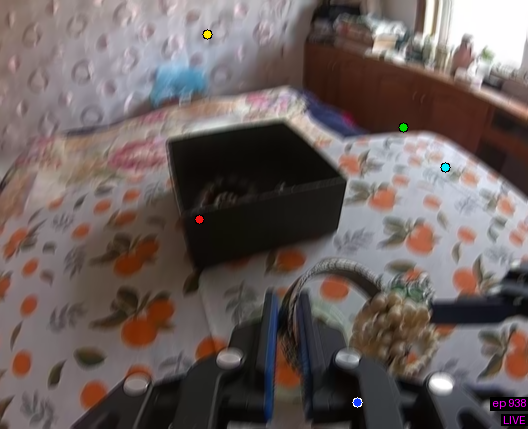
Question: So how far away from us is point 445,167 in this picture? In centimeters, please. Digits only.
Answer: 35.7

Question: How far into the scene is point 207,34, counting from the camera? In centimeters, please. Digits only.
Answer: 175.6

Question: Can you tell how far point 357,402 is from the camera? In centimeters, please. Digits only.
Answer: 6.2

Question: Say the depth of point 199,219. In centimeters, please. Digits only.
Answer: 19.7

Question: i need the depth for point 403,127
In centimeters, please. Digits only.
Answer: 146.7

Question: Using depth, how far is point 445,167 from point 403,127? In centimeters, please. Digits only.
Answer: 128.9

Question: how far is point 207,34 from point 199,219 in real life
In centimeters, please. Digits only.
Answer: 201.3

